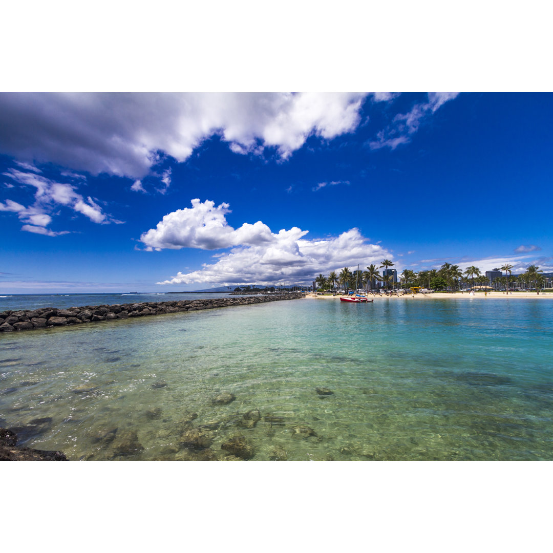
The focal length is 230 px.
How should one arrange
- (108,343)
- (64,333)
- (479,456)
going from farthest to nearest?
(64,333) → (108,343) → (479,456)

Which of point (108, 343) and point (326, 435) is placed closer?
point (326, 435)

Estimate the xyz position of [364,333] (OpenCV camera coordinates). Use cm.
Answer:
(631, 407, 1653)

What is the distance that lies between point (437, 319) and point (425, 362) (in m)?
18.7

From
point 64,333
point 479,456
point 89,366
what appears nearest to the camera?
point 479,456

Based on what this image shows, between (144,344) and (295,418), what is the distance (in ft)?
35.4

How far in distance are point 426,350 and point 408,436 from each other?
8.32 meters

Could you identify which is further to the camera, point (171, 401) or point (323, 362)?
point (323, 362)

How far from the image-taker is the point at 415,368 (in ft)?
28.1

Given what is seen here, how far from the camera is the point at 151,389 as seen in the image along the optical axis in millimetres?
6758

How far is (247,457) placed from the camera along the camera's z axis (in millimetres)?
3982

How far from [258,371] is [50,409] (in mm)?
5565

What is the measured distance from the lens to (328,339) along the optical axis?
1430 centimetres

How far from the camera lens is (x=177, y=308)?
124 ft

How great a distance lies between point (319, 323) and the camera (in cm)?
2191

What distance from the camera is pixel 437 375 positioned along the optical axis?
795cm

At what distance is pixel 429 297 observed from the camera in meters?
79.8

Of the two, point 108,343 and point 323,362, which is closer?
point 323,362

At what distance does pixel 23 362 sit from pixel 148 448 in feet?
32.8

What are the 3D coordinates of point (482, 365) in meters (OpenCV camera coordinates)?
(8.15, 3.54, 9.11)

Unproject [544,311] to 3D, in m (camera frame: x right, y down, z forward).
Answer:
(37.53, 4.84, 32.19)

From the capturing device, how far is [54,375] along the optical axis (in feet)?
26.5

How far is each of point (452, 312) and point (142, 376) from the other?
36982 mm
